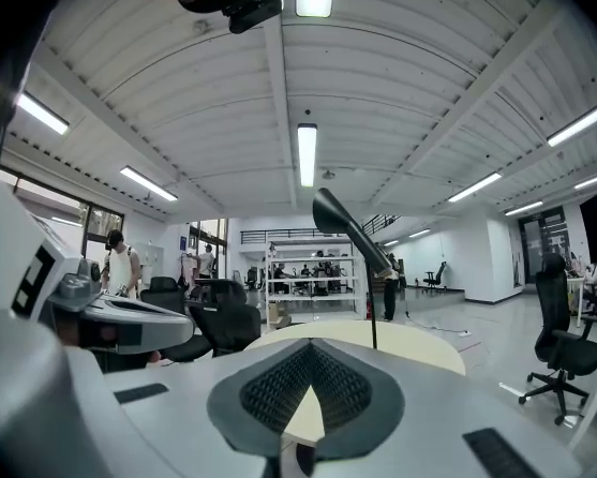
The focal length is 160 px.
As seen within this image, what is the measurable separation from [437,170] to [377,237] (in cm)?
395.3

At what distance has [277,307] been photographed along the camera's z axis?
3.363 m

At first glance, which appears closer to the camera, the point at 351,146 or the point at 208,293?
the point at 208,293

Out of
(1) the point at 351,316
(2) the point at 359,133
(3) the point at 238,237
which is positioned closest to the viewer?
(2) the point at 359,133

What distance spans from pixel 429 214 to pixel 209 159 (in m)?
5.447

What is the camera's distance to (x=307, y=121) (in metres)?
1.826

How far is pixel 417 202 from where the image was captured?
378.7 centimetres

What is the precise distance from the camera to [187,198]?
3525mm

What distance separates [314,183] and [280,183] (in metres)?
0.698

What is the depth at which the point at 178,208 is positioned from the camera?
13.039ft

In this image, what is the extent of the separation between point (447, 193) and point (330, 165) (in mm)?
3153

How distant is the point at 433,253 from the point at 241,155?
20.127 ft

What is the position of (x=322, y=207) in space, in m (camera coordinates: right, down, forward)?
(0.071, -0.097, 0.490)

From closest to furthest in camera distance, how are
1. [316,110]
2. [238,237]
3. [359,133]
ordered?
1. [316,110]
2. [359,133]
3. [238,237]

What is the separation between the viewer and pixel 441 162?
2177mm

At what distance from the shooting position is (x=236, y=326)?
83.4 cm

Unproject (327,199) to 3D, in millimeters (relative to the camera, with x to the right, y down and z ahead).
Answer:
(88, -122, 495)

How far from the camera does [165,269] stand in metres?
4.118

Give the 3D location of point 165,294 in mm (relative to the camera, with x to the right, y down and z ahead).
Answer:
(-1509, 576, 1503)

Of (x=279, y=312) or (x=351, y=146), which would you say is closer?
(x=351, y=146)

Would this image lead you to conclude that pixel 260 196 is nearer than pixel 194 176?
No

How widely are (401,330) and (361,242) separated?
84.1 cm

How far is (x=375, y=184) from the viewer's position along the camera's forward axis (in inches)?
126.26
